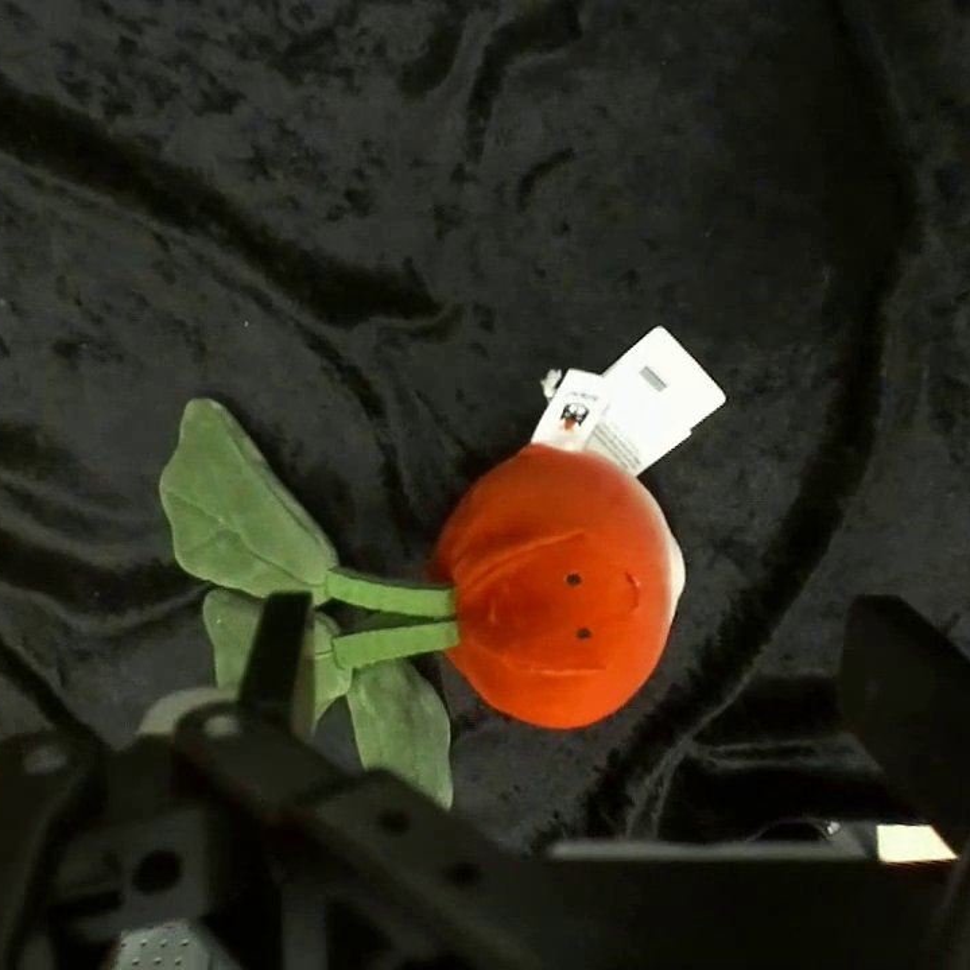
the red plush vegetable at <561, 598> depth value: 272 mm
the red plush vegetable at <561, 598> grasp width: 71 mm
